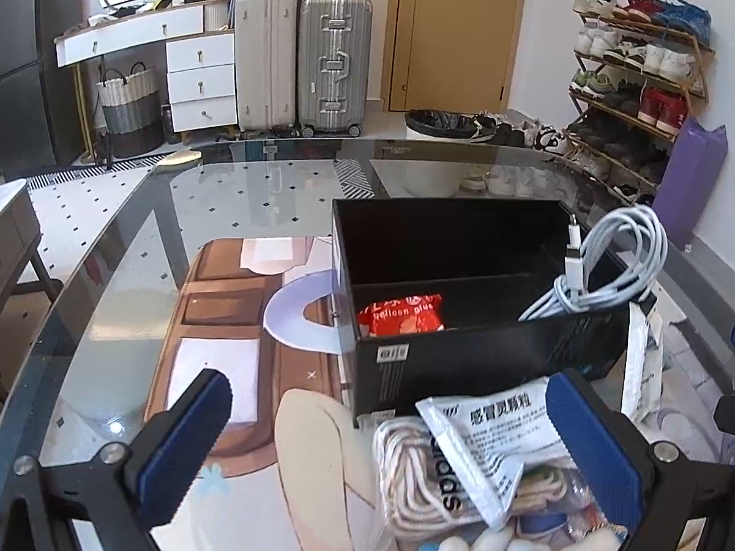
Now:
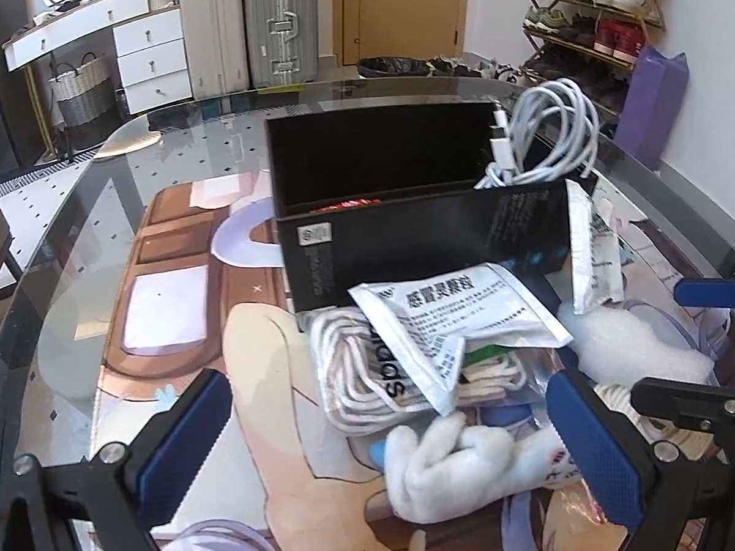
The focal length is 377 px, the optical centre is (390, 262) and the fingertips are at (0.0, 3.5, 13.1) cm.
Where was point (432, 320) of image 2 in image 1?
[491, 437]
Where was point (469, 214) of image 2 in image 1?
[535, 337]
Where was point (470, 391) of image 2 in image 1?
[517, 504]
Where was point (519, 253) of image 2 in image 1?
[572, 365]
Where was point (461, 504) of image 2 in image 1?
out of view
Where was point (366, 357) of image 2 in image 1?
[426, 468]
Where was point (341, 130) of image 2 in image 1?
[411, 220]
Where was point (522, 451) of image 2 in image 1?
out of view
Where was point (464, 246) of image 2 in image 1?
[526, 363]
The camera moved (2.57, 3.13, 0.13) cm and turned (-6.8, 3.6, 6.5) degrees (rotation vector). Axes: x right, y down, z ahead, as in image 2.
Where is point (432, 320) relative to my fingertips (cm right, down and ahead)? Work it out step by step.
Match in image 1: (491, 437)
Lens distortion: too large to triangulate
Depth by eye: about 16.8 cm
Right of the camera = (x - centre x) * depth / focal length = (432 - 390) * 16.8 / 377 = 1.9 cm
Down from the camera = (y - centre y) * depth / focal length = (320 - 262) * 16.8 / 377 = 2.6 cm
From the fingertips = (right, down, depth) - fingertips = (1.9, 2.6, 16.8) - (0.0, 3.5, 13.1) = (1.9, -0.9, 3.7) cm
Between the fingers? no
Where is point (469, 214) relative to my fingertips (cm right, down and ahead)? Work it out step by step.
Match in image 1: (535, 337)
Lens distortion: too large to triangulate
Depth by eye: about 17.5 cm
Right of the camera = (x - centre x) * depth / focal length = (469 - 390) * 17.5 / 377 = 3.7 cm
Down from the camera = (y - centre y) * depth / focal length = (214 - 262) * 17.5 / 377 = -2.2 cm
From the fingertips = (right, down, depth) - fingertips = (3.7, -2.2, 17.5) - (0.0, 3.5, 13.1) = (3.7, -5.7, 4.4) cm
Between the fingers? no
